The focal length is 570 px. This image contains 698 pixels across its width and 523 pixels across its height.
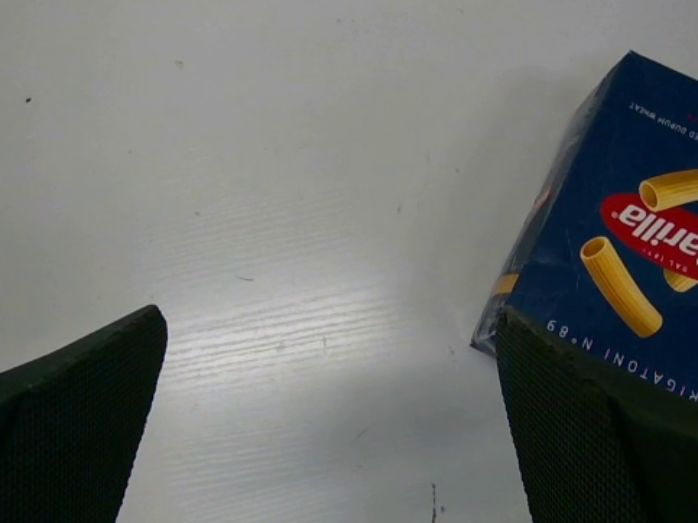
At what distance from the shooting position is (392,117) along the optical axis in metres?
0.408

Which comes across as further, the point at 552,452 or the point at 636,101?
the point at 636,101

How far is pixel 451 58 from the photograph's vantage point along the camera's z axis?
41.6 cm

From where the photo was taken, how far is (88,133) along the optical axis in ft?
1.333

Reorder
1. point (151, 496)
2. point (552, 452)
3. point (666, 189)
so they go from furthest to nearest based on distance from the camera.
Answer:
point (151, 496), point (666, 189), point (552, 452)

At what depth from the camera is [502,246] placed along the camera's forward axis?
39.1cm

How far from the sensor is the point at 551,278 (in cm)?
31.5

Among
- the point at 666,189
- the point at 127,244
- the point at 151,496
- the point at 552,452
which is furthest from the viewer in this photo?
the point at 127,244

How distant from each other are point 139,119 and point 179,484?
9.99 inches

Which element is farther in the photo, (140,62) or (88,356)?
(140,62)

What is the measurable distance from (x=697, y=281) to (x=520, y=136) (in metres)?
0.153

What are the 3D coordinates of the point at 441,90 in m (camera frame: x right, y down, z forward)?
(0.067, -0.125, 0.411)

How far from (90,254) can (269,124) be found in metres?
0.154

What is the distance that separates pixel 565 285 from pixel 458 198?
109mm

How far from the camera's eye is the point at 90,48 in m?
0.418

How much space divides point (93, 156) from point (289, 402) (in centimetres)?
22.3

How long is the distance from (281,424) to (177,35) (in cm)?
29.2

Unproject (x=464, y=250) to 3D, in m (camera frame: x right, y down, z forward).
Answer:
(0.079, -0.008, 0.391)

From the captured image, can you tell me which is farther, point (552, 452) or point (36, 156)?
point (36, 156)

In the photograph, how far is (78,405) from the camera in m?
0.107

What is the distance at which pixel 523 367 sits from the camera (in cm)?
11.7

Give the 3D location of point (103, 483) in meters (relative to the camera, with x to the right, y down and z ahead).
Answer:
(-0.050, 0.046, 0.117)

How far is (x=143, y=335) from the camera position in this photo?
137 mm
